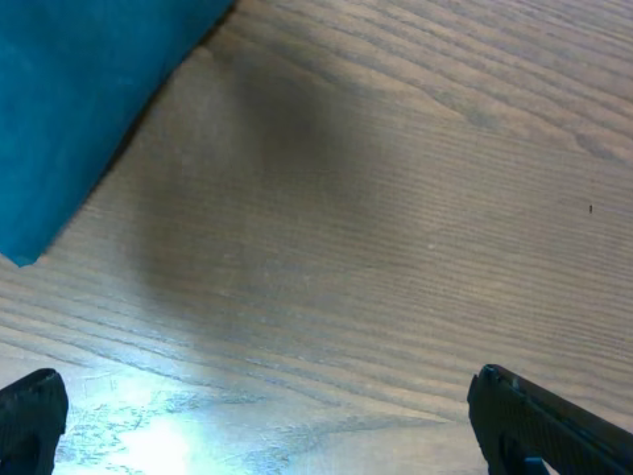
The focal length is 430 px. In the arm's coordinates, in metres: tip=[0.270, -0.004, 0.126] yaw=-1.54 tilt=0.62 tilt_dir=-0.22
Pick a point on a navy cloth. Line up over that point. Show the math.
Navy cloth: pixel (0, 86)
Spot straight below the gripper: (222, 337)
Gap right in the picture ≈ -0.094 m
Gap up in the picture ≈ 0.101 m
Picture right, in the arm's axes = (cos(yaw), sin(yaw)) = (cos(-1.54), sin(-1.54)) = (0.031, -1.000)
Picture up, in the arm's axes = (-sin(yaw), cos(yaw)) = (1.000, 0.031)
Move = gap right × picture right + gap up × picture up = -0.094 × (0.031, -1.000) + 0.101 × (1.000, 0.031) = (0.098, 0.097) m
Target = tip + move = (0.270, -0.004) + (0.098, 0.097) = (0.368, 0.093) m
Length of the move = √(0.098² + 0.097²) = 0.138 m
Lined up before the move (within 0.02 m)? 0.138 ≥ 0.02, so no
